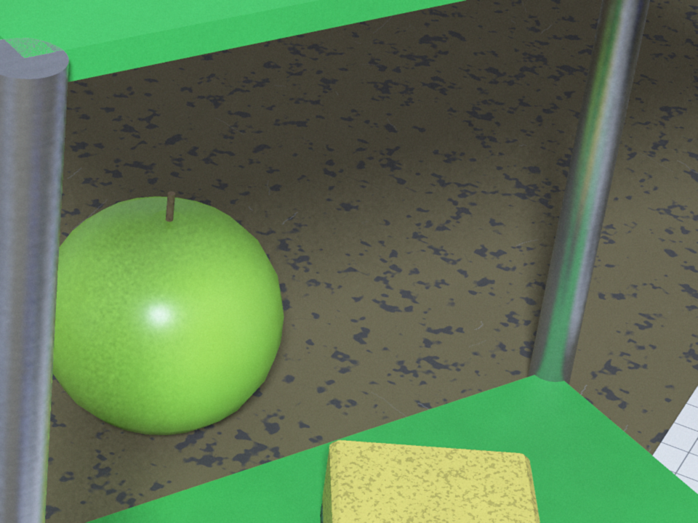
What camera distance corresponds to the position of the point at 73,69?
0.382 m

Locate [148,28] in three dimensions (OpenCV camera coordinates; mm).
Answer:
(-36, -42, 389)

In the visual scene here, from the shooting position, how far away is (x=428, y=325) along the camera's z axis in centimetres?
81.5

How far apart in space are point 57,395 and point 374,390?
113 mm

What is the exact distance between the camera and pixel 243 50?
98.7 centimetres

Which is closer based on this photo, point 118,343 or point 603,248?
point 118,343

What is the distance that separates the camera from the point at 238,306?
2.308 feet

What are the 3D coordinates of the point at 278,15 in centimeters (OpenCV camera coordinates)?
(-1.3, -4.6, 40.3)

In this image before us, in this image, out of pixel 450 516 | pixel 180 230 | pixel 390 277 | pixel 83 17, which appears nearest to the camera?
pixel 83 17

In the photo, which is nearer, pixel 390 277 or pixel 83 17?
pixel 83 17

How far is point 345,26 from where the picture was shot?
102.0 cm

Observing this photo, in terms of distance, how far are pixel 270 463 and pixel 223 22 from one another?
13.52 inches

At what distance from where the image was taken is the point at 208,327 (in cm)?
69.7

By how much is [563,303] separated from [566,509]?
80 millimetres

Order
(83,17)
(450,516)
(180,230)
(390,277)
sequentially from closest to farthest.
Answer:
(83,17) → (450,516) → (180,230) → (390,277)

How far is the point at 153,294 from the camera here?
2.275 feet

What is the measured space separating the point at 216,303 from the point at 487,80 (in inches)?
12.78

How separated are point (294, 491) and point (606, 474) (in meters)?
0.109

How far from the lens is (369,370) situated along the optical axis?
2.580ft

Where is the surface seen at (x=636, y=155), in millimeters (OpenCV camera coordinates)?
(126, -47, 947)

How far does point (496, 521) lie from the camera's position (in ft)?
2.165

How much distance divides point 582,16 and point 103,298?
1.420ft

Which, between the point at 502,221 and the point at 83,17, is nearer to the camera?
the point at 83,17
